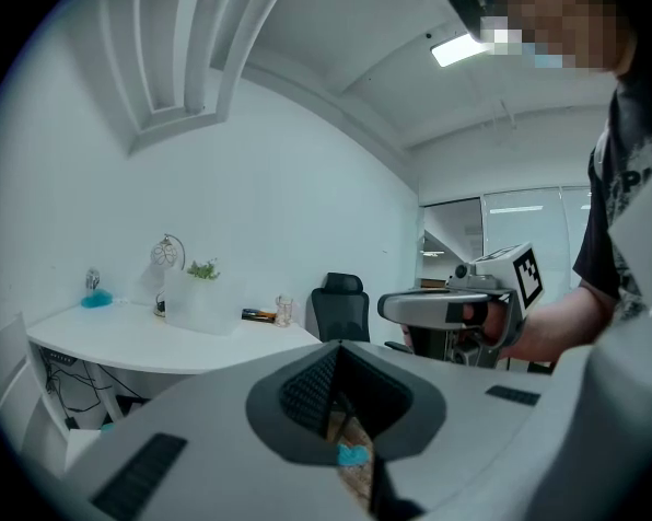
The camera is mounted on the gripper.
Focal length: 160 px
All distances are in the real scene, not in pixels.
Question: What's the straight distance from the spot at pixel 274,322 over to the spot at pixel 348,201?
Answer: Approximately 46.1 inches.

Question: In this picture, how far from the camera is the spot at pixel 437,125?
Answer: It's 69.8 inches away.

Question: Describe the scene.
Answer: A fisheye view shows a white room with a curved white table holding a green plant, a small hanging ornament on a stand and a few other items, with a black office chair nearby. On the right, a person in a dark T-shirt holds a handheld device with a black-and-white square marker on it. In the foreground is a large pale grey surface with a dark-rimmed opening, through which something brown and a bit of blue can be seen.

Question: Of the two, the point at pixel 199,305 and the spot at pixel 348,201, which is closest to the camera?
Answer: The point at pixel 199,305 is in front.

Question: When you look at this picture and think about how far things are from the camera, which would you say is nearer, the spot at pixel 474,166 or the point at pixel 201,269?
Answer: It looks like the point at pixel 201,269 is nearer.

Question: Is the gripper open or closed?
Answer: It's hard to tell, because the camera's own gripper jaws can't be clearly made out in this view.

